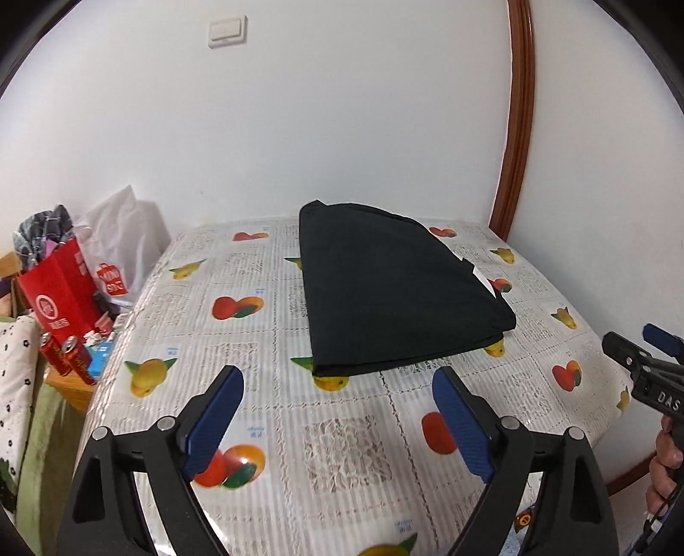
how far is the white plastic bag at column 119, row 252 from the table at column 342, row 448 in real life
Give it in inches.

Around 24.7in, point to point.

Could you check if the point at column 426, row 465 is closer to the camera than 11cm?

nope

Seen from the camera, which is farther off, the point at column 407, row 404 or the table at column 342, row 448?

The more distant is the point at column 407, row 404.

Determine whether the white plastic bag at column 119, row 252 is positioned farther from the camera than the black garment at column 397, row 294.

yep

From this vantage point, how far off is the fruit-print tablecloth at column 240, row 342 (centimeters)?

It's roughly 32.0cm from the lens.

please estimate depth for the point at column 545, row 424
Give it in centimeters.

Approximately 22.0cm.

